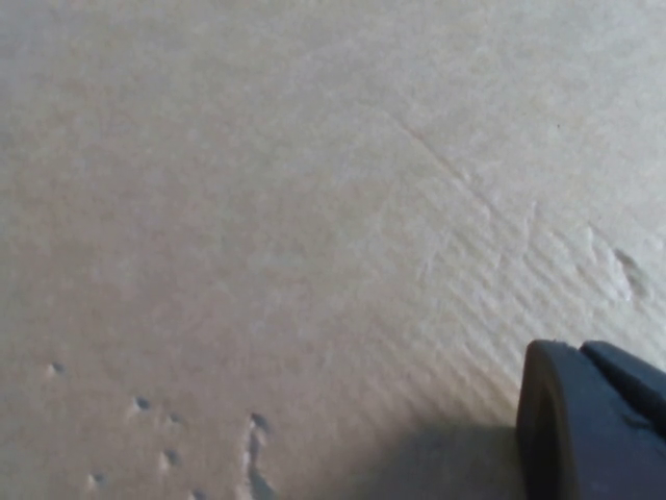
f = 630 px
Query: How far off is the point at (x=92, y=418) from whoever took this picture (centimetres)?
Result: 11.7 cm
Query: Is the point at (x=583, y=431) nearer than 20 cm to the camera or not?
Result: Yes
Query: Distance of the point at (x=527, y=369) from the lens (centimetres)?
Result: 11.4 cm
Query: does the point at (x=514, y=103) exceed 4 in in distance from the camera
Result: Yes
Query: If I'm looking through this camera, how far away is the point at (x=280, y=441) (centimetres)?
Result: 11.9 cm
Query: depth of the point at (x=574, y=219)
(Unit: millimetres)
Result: 155 mm
